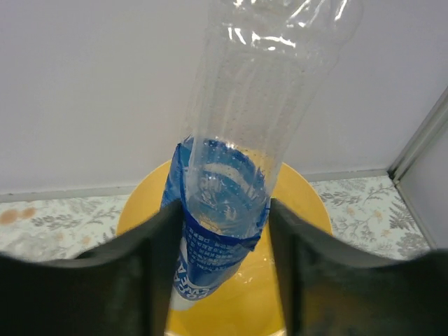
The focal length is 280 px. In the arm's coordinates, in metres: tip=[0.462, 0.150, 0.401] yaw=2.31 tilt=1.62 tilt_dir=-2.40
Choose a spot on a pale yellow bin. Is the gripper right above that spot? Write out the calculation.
Pale yellow bin: at (245, 307)
Where the gripper would land: (223, 206)
Error right in the image ≈ 0.016 m
Error up in the image ≈ 0.030 m, ignoring height (the point only appears below the landing spot because of the viewpoint)
Image right, in the arm's axes = (cos(yaw), sin(yaw)) = (cos(2.31), sin(2.31)) = (-0.674, 0.739)
Image up, in the arm's axes = (-sin(yaw), cos(yaw)) = (-0.739, -0.674)
Move = error right * image right + error up * image up = 0.016 * (-0.674, 0.739) + 0.030 * (-0.739, -0.674) = (-0.033, -0.008) m
Target = tip + move = (0.462, 0.150) + (-0.033, -0.008) = (0.429, 0.142) m
Distance to move = sqrt((-0.033)^2 + (-0.008)^2) = 0.034 m
Lined up (within 0.02 m)? 0.034 >= 0.02, so no
